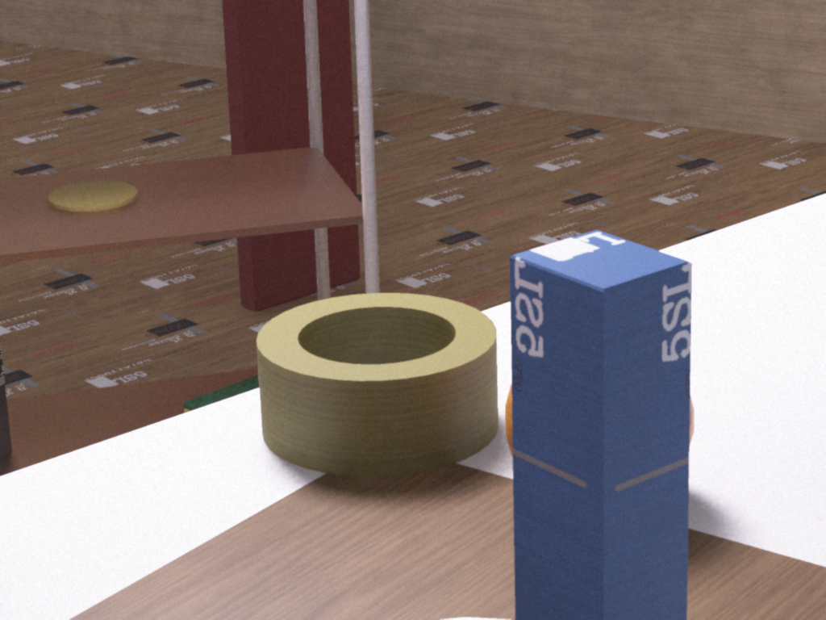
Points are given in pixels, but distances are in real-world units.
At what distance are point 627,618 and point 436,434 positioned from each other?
0.278m

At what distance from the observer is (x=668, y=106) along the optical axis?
4033 mm

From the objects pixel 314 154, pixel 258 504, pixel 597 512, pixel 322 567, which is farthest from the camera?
pixel 314 154

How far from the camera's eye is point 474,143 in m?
3.964

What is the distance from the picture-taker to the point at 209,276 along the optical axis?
10.944ft

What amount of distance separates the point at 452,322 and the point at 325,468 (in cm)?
10.1

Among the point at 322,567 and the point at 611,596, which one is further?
the point at 322,567

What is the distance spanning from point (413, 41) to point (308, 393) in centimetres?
331.6

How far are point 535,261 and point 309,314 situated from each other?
36.7cm

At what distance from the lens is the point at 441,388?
3.297 feet

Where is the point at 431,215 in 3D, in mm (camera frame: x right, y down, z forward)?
(31, -154, 3578)

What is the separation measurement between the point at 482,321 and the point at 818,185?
8.845ft

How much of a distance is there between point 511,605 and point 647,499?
0.562ft

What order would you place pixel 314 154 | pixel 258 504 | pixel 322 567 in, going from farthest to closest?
1. pixel 314 154
2. pixel 258 504
3. pixel 322 567

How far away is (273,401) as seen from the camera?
3.369 ft

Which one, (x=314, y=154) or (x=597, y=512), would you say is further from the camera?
(x=314, y=154)

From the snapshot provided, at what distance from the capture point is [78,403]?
2253 mm

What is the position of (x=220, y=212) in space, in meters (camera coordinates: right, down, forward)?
(-0.182, -0.092, 2.064)

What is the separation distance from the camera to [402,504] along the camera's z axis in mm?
983

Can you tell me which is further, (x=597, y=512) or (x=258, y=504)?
(x=258, y=504)

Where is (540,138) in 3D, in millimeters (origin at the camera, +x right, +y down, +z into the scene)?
(231, -312, 3981)

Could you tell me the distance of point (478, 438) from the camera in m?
1.031

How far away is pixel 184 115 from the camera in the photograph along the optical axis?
13.796ft
